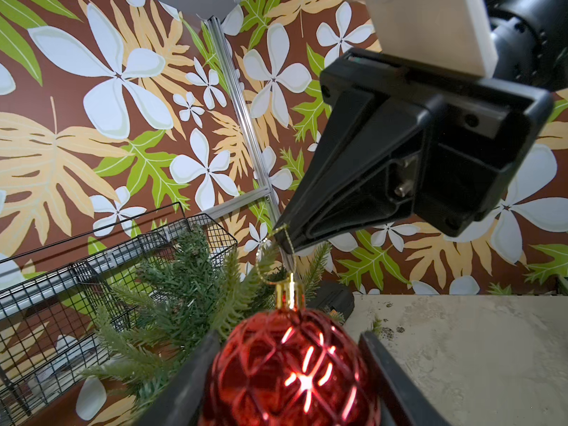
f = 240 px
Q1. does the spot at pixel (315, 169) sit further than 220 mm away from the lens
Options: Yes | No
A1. No

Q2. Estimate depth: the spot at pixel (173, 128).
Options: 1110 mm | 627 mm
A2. 627 mm

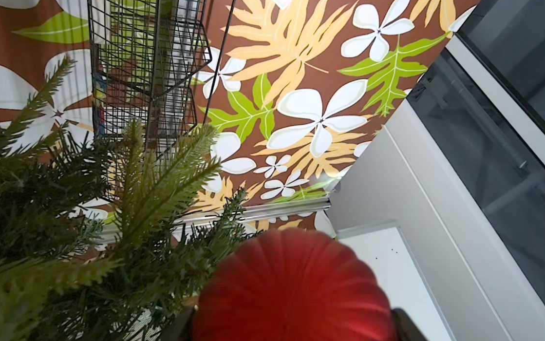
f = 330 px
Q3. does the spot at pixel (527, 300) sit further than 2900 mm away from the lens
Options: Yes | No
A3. No

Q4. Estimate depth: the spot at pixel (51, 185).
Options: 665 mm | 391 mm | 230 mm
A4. 230 mm

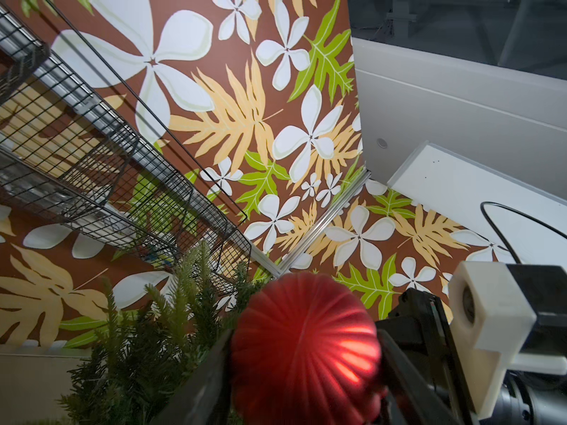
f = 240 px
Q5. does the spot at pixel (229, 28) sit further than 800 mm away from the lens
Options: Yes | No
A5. No

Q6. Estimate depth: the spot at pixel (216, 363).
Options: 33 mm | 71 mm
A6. 71 mm

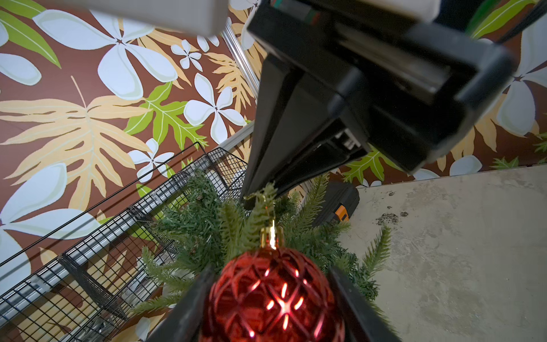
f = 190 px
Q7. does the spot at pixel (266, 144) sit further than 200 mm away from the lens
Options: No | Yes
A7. No

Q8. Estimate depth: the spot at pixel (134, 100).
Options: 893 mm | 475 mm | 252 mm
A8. 475 mm

